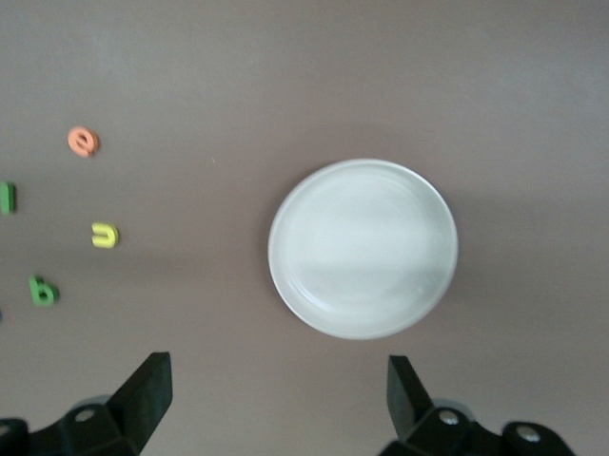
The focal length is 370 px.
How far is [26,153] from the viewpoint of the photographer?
379mm

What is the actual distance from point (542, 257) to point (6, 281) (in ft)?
2.004

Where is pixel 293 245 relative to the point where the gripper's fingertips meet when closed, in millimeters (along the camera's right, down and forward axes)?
(-4, -43, 232)

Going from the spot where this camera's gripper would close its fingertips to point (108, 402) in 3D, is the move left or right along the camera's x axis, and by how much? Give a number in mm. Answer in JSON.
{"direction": "left", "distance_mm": 51}

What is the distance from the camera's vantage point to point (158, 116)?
0.370 m

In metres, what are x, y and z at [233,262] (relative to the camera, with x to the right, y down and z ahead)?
(-0.082, 0.037, 0.412)

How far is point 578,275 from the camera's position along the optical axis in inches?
16.50

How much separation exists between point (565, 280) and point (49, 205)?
583 mm

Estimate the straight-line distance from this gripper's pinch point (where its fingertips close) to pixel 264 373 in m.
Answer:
0.313

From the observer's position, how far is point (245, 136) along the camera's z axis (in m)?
0.376

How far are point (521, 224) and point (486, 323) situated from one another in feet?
0.404

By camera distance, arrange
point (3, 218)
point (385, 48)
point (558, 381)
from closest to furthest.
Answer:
point (385, 48) < point (3, 218) < point (558, 381)

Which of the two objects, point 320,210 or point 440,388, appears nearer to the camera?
point 320,210

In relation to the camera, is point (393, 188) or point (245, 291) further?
point (245, 291)

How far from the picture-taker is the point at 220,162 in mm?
383

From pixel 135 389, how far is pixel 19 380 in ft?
1.524

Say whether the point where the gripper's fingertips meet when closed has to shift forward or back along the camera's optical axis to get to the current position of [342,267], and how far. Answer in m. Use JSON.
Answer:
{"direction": "forward", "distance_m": 0.247}

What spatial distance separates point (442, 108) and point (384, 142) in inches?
2.58

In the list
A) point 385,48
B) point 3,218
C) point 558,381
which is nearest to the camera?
point 385,48

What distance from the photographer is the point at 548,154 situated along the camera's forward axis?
0.384 m

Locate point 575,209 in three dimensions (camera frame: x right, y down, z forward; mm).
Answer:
(294, -22, 399)

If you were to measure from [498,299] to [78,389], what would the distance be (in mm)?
522

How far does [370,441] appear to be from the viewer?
47.7 cm

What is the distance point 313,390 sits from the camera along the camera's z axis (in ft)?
1.499

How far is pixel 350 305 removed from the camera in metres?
0.422

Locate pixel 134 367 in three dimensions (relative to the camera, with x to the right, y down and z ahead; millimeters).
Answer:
(-211, 169, 447)

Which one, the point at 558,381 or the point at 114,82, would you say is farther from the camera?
the point at 558,381
